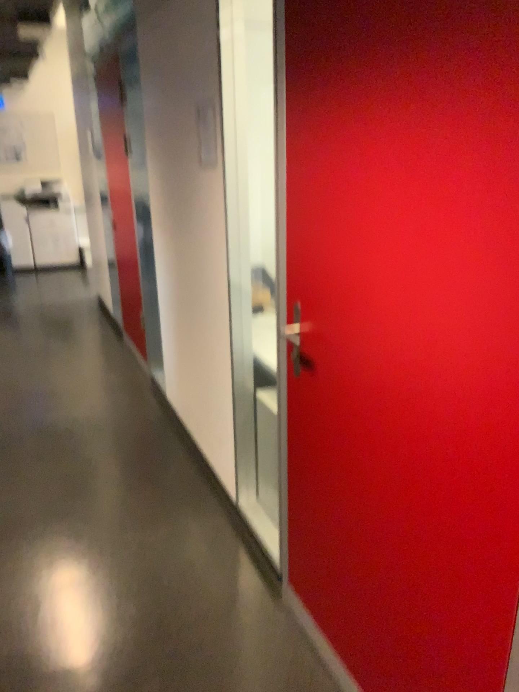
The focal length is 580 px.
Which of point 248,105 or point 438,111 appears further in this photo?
point 248,105

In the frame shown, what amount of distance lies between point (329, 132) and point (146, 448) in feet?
6.96

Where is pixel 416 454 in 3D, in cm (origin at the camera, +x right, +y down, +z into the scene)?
(34, 25, 125)

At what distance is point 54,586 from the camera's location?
83.6 inches

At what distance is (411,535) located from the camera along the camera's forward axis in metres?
1.31

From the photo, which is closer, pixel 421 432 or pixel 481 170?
pixel 481 170

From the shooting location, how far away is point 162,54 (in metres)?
2.49

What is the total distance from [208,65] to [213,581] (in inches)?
74.5

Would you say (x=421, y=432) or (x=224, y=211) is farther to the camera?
(x=224, y=211)

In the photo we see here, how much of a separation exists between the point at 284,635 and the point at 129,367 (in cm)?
255

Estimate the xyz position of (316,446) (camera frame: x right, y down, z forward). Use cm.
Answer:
(17, 32, 172)

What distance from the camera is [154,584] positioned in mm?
2123

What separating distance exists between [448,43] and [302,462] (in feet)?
4.10

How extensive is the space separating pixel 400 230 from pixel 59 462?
7.68ft

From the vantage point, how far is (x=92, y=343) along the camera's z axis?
4.61 metres

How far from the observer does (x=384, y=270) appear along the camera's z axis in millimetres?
1249

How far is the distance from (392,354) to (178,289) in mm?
1717

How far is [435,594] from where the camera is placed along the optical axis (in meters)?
1.26

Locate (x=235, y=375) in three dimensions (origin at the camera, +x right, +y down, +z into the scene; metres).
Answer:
(-0.09, 0.15, 2.35)

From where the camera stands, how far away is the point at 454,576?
1.18 m

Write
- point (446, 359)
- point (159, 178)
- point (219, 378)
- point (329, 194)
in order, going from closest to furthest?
point (446, 359) → point (329, 194) → point (219, 378) → point (159, 178)

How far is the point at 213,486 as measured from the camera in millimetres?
2691

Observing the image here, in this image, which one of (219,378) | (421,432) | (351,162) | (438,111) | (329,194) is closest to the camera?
(438,111)
